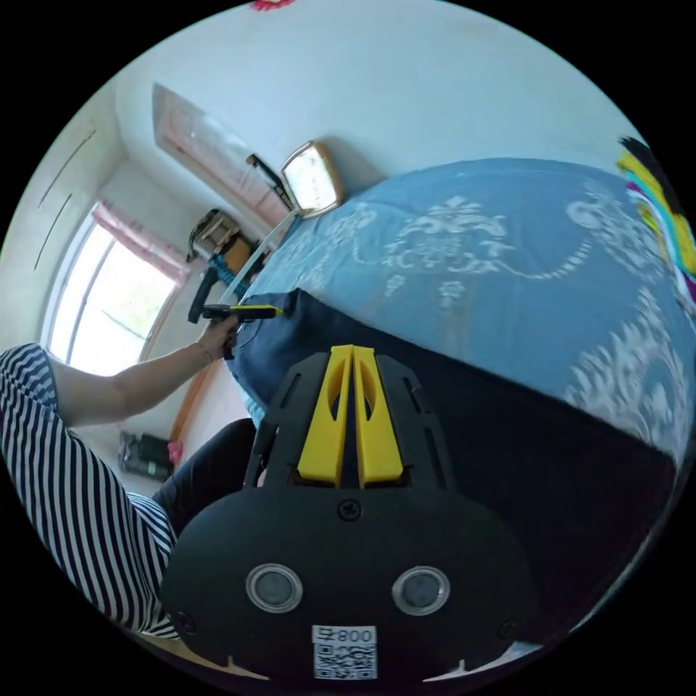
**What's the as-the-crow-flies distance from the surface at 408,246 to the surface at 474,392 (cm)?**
32.3 centimetres

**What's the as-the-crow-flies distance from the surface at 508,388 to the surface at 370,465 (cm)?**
19.2 centimetres

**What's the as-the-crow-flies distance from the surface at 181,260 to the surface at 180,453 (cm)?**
272.2 centimetres

